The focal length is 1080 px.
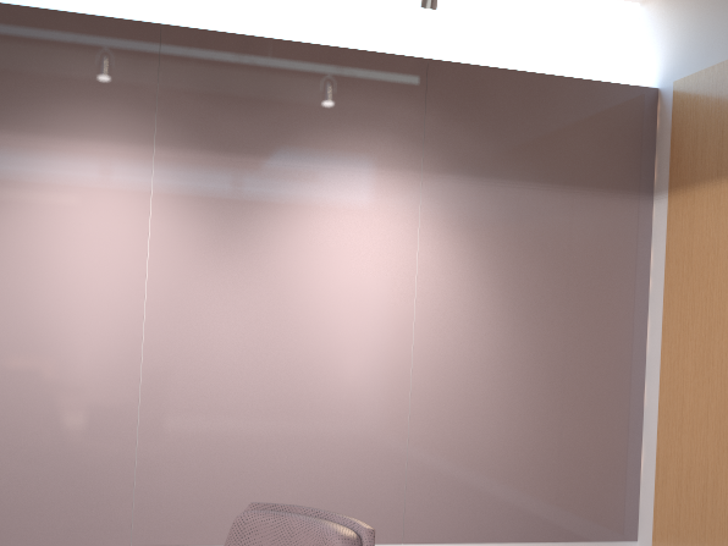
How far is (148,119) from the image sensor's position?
617 centimetres

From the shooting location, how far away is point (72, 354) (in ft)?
19.8

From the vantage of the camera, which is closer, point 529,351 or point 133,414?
point 133,414

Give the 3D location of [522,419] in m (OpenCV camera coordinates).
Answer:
(0.97, 0.90, 6.60)

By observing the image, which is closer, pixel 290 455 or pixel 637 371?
pixel 290 455

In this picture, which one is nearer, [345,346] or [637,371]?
[345,346]

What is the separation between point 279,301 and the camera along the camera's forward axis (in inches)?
248

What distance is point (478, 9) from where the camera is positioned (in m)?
6.99

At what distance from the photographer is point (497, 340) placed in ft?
21.6

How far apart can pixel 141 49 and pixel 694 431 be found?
12.5ft

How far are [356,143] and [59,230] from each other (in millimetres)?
1736

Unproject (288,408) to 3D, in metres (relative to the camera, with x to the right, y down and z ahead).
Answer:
(-0.43, 0.78, 6.28)

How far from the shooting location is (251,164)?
628 centimetres

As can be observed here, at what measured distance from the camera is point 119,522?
6.05m

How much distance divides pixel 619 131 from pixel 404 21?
5.01ft

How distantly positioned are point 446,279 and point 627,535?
6.62ft

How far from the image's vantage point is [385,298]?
21.1 feet

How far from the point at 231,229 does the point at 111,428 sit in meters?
1.29

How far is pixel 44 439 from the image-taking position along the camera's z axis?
19.6ft

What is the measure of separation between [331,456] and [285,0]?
2768 millimetres

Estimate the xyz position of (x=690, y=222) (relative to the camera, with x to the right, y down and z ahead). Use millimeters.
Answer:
(1955, -301, 6372)
